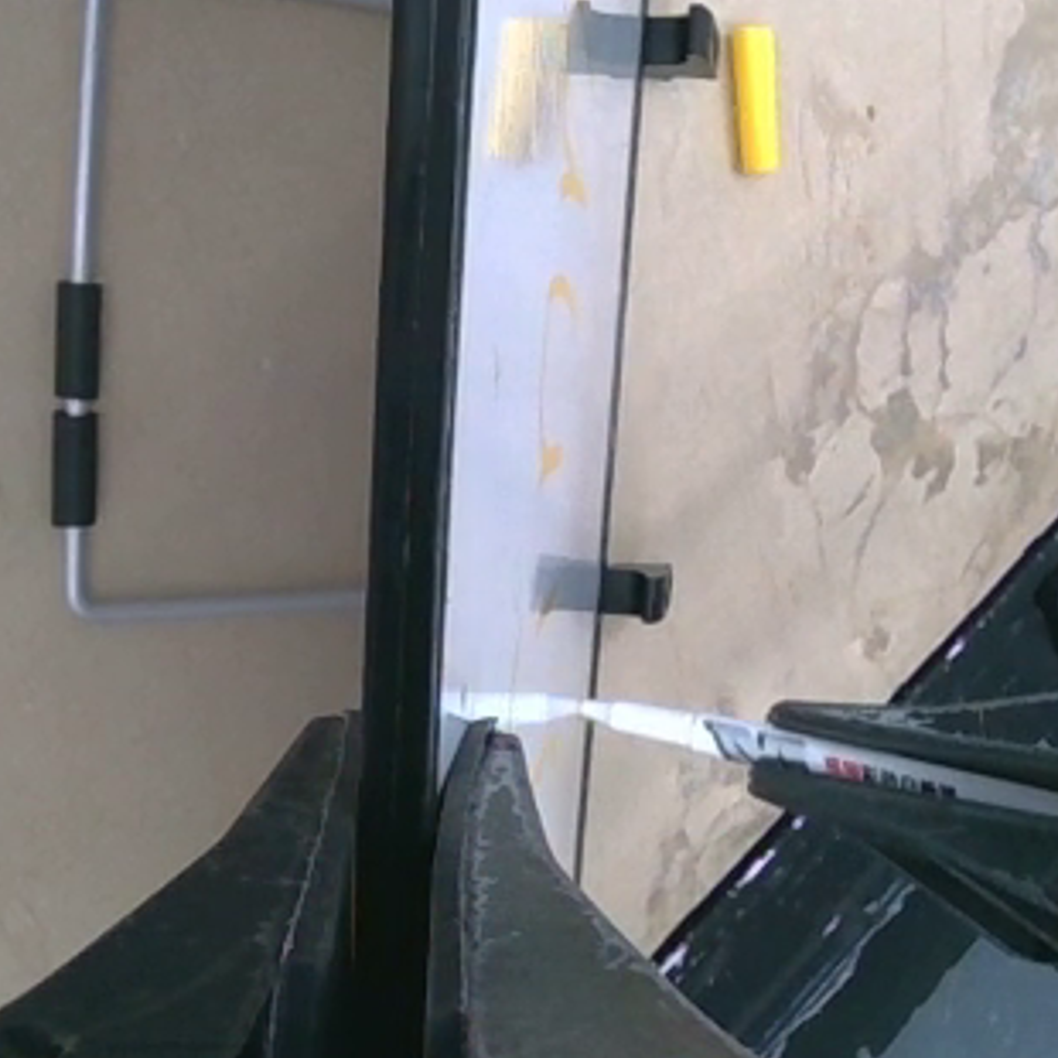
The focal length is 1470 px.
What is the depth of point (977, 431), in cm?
52.5
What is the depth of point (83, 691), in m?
0.349
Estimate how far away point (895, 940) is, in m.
0.536
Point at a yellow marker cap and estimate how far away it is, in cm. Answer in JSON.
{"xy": [755, 90], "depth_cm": 42.8}
